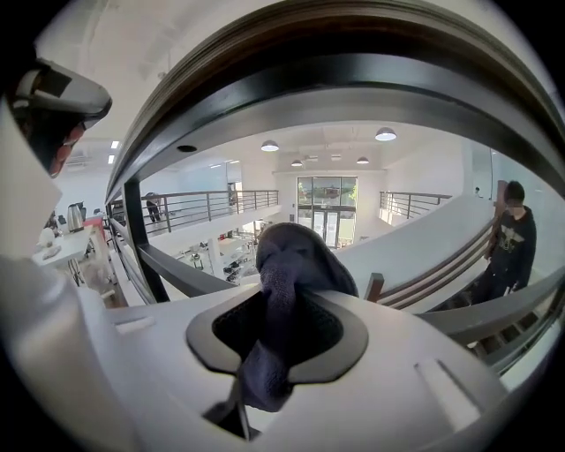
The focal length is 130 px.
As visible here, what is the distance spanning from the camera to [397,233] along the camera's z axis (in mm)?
989

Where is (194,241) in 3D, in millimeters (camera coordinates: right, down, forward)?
(-1809, 411, 2470)

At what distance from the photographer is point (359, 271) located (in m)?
1.189

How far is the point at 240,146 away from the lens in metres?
3.630

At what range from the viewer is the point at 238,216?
374.5cm

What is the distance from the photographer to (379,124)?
2678 millimetres

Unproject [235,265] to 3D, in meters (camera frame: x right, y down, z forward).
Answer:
(-1.445, 1.357, 3.911)

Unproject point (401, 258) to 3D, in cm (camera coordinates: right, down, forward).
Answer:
(114.3, 35.0, 99.8)

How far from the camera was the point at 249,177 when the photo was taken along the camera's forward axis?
175.07 inches

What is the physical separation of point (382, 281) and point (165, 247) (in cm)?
314.7

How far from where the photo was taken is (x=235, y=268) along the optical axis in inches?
152.76

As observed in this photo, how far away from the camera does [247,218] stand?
410.4cm

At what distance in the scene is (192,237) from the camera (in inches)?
96.09

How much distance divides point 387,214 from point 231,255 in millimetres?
5313
